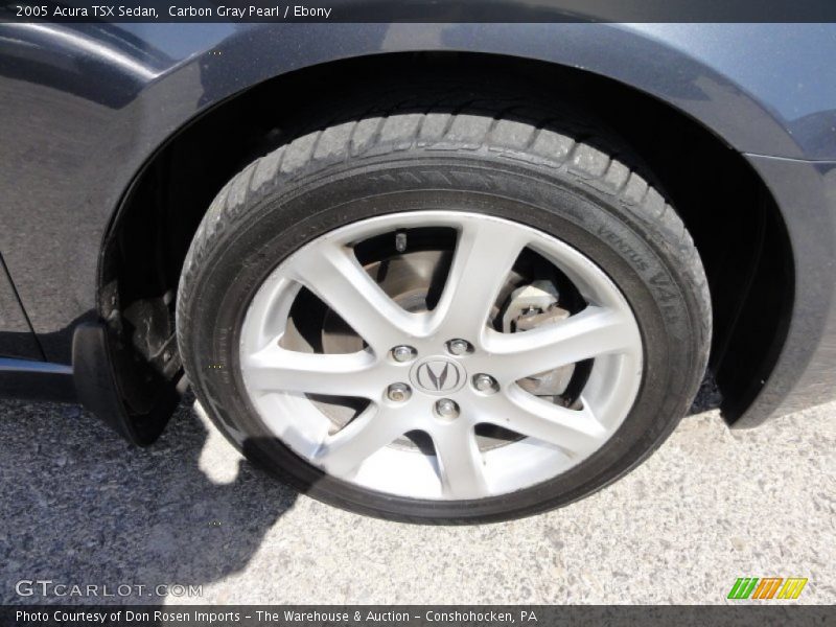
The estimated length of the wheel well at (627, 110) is 0.79 m.
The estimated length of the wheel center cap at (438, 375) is 0.07 m.
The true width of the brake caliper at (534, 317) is 0.08 m.
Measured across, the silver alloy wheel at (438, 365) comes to 0.48 m.
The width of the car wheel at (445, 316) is 0.62 m.
